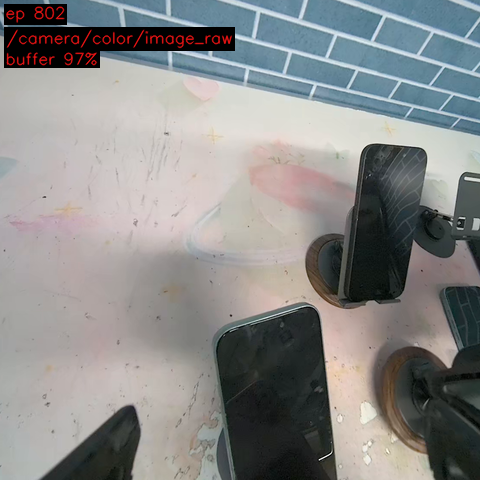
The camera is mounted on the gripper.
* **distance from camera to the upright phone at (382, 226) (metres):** 0.291
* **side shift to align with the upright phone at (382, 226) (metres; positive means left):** -0.106
